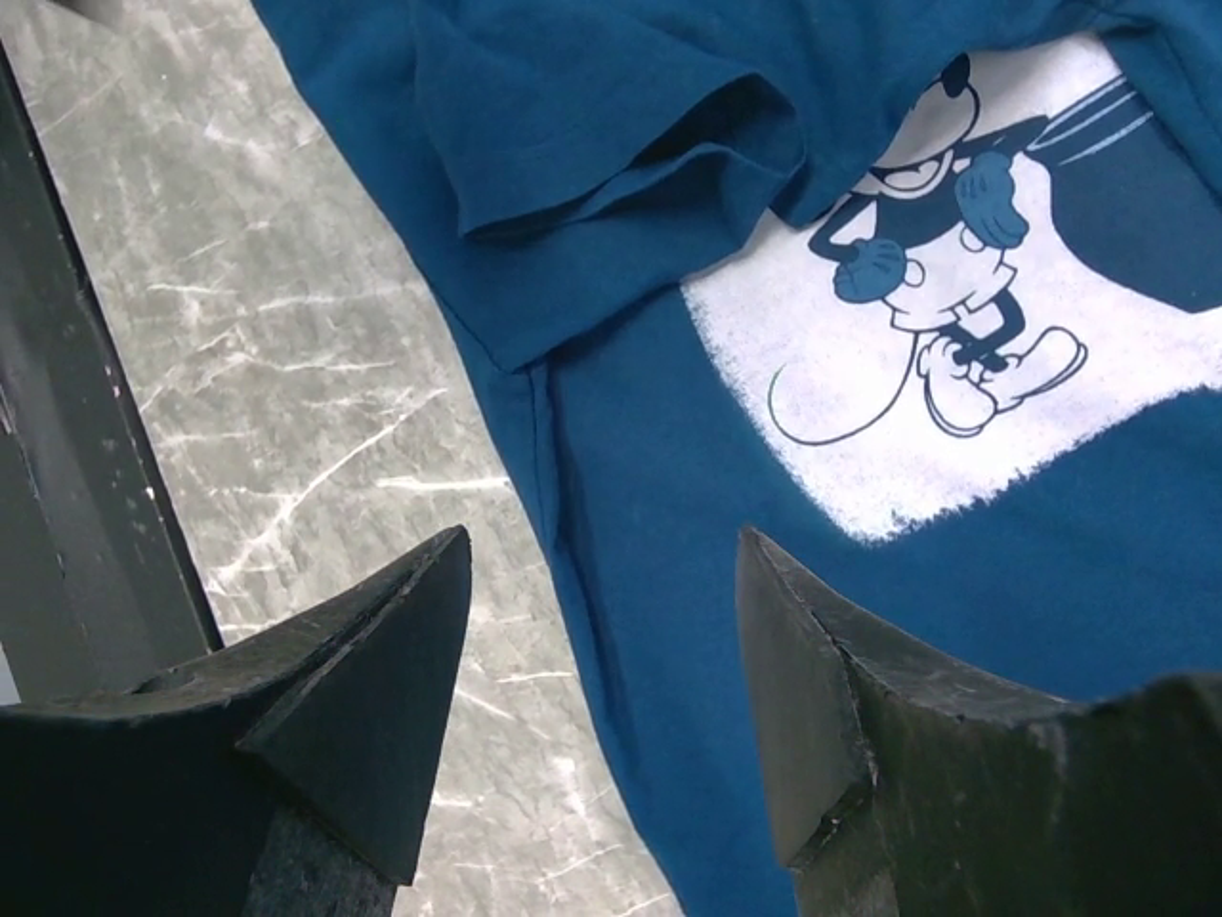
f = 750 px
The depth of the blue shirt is 244 mm.
